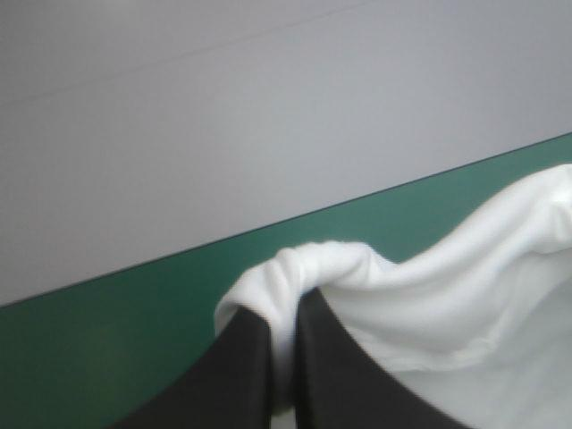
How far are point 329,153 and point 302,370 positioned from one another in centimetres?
47.4

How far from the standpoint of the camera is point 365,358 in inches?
3.08

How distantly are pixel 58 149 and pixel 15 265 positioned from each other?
182mm

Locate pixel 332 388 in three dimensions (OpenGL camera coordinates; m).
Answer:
(0.008, -0.030, -0.068)

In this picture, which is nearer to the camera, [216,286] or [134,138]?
[216,286]

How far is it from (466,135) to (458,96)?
0.230ft

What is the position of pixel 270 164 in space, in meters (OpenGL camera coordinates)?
(-0.015, 0.034, -0.546)

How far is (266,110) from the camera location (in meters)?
0.609

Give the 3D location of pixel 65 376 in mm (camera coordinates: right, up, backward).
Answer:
(-199, -170, -410)

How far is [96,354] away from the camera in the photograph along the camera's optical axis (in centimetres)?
42.0

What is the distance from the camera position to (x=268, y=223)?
1.611ft

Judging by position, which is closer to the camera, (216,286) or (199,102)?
(216,286)

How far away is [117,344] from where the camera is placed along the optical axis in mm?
424

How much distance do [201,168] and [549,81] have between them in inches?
17.98

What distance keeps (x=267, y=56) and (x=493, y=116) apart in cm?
33.6

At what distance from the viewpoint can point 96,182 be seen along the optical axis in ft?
1.849

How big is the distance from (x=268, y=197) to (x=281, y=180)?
1.19 inches

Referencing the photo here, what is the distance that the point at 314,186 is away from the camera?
516mm

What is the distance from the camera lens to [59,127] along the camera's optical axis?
0.642 meters

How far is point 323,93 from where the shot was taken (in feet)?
2.019
